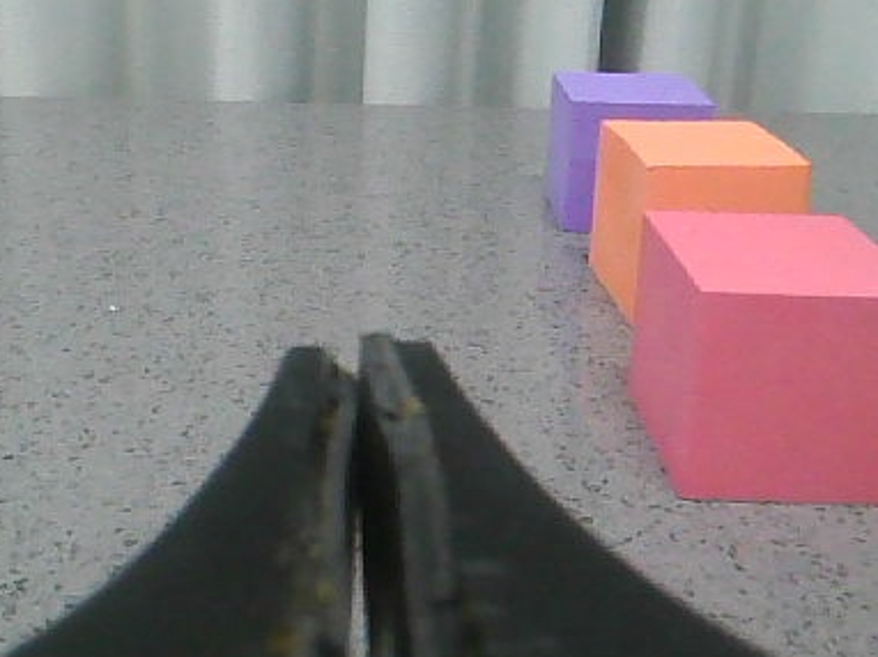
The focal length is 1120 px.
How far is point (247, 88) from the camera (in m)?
0.716
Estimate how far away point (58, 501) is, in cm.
29.6
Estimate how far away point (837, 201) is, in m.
0.547
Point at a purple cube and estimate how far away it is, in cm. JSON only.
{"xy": [584, 97], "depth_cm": 48.6}
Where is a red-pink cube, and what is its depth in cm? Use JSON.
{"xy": [782, 345], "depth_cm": 29.0}
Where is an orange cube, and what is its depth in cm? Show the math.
Location: (656, 166)
Edge pixels: (592, 237), (764, 131)
Apparent span = sqrt((764 - 592)**2 + (237 - 131)**2) = 202 px
Physical span ~ 7.6 cm
Distance from the camera = focal length * physical span / apparent span = 1120 * 7.6 / 202 = 42.1 cm
